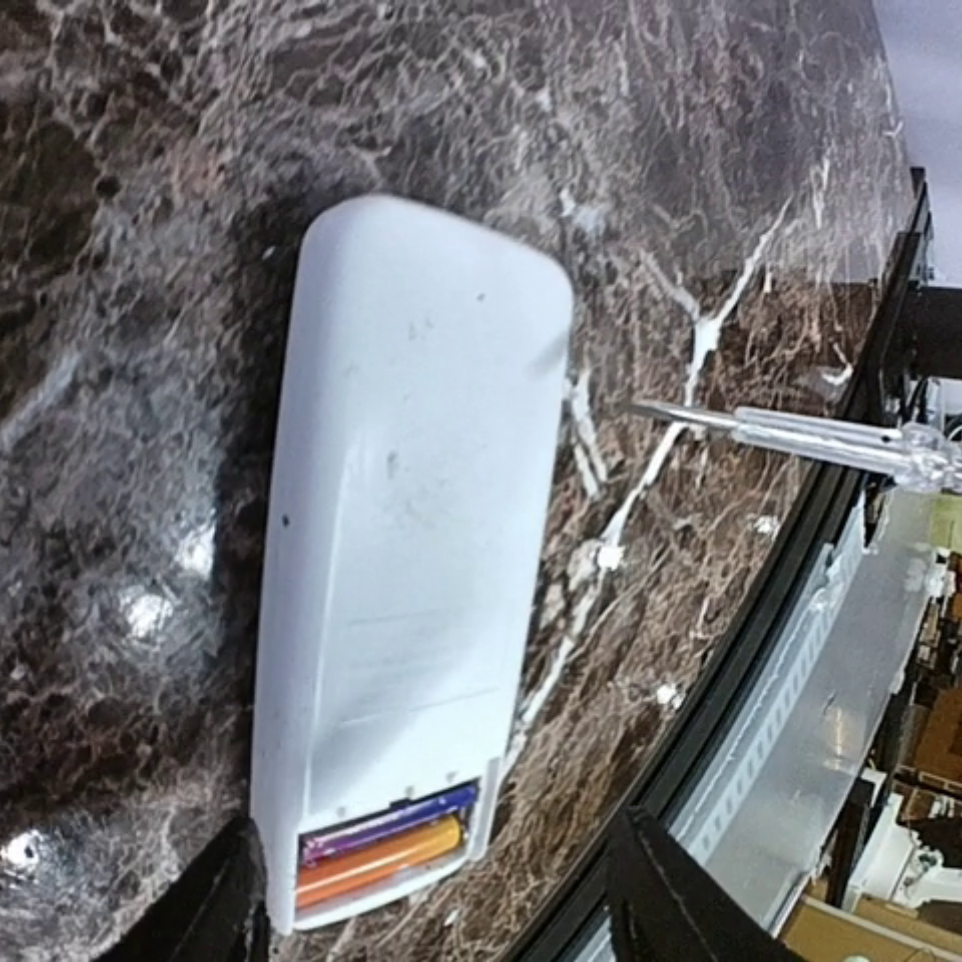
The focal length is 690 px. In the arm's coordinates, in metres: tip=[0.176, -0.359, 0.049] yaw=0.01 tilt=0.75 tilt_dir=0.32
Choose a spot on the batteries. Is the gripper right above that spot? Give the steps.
Batteries: pixel (385, 842)
Where the gripper would land: (351, 783)
Offset right in the picture ≈ 0.008 m
Offset up in the picture ≈ -0.020 m
Picture right, in the arm's axes = (cos(yaw), sin(yaw)) = (cos(0.01), sin(0.01)) = (1.000, 0.010)
Picture up, in the arm's axes = (-sin(yaw), cos(yaw)) = (-0.010, 1.000)
Move = offset right * picture right + offset up * picture up = 0.008 * (1.000, 0.010) + (-0.020) * (-0.010, 1.000) = (0.008, -0.020) m
Goal = tip + move = (0.176, -0.359) + (0.008, -0.020) = (0.184, -0.379) m
Length of the move = sqrt(0.008^2 + (-0.020)^2) = 0.022 m
Lined up (within 0.02 m)? 0.022 >= 0.02, so no
